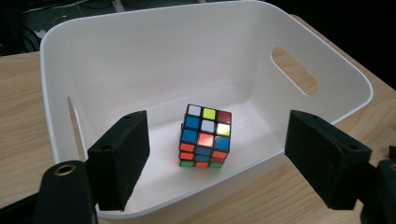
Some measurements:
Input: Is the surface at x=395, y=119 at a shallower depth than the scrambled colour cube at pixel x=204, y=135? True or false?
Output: false
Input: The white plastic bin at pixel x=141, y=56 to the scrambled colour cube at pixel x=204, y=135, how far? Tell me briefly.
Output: Approximately 119 millimeters.
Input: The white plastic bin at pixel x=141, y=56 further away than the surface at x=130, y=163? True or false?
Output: true
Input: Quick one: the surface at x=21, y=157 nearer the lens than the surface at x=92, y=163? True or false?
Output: false
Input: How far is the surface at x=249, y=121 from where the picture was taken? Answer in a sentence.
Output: It's 323 millimeters away.
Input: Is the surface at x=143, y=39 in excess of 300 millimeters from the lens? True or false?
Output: false
